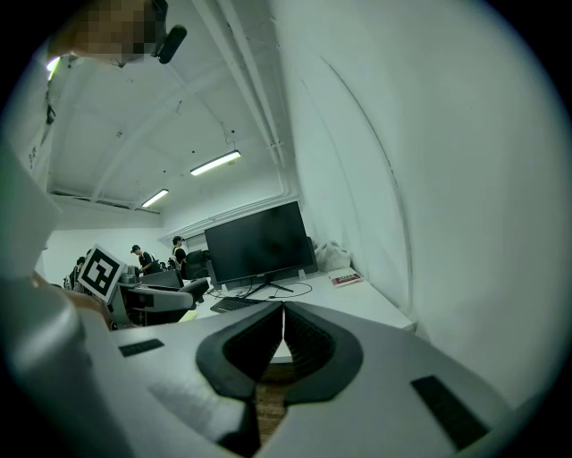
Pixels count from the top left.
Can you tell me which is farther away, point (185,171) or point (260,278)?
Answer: Point (185,171).
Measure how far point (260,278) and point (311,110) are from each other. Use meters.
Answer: 1.17 meters.
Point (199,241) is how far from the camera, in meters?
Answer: 3.73 meters.
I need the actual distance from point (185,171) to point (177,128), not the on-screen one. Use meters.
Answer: 1.27 meters.
